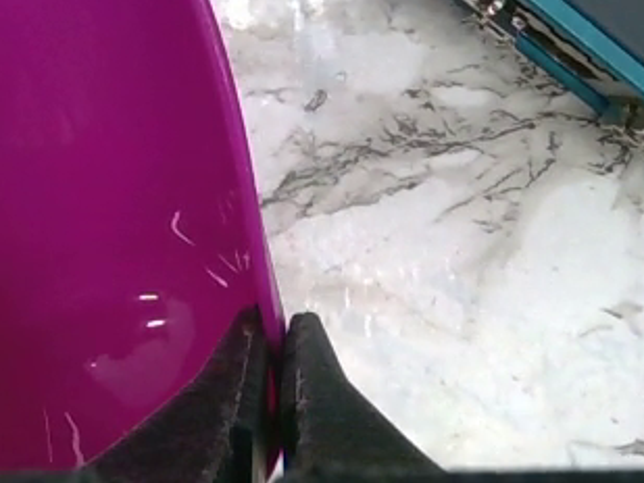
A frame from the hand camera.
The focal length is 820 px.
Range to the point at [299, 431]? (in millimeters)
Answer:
About 90 mm.
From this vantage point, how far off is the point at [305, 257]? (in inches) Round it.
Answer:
Roughly 9 in from the viewpoint.
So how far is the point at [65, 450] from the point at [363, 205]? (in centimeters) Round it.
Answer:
Around 12 cm.
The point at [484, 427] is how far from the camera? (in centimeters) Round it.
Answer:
Maybe 26 cm.
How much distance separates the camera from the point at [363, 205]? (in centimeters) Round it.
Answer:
I'd say 24 cm.
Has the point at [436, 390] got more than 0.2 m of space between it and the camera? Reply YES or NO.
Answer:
YES.
